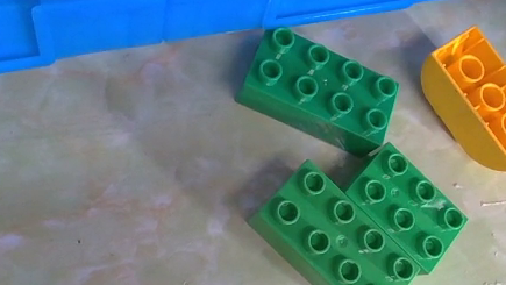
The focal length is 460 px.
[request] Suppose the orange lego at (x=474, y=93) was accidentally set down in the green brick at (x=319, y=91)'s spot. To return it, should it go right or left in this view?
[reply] Right.
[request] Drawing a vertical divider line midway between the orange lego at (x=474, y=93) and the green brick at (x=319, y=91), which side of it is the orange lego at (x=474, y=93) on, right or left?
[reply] Right.
